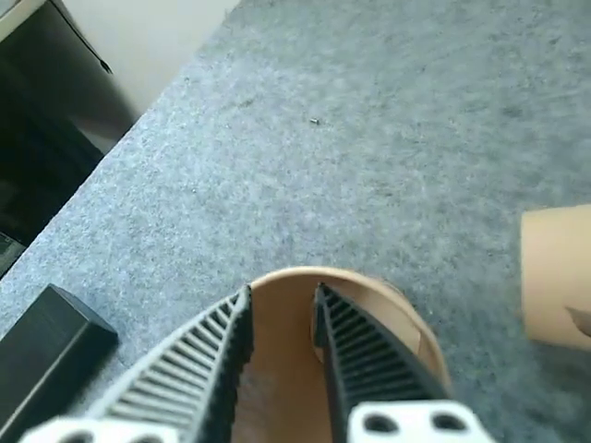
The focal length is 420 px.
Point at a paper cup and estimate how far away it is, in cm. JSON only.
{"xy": [555, 234], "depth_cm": 14.5}
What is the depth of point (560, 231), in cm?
14.5
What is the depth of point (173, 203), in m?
0.290
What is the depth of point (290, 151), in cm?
27.8
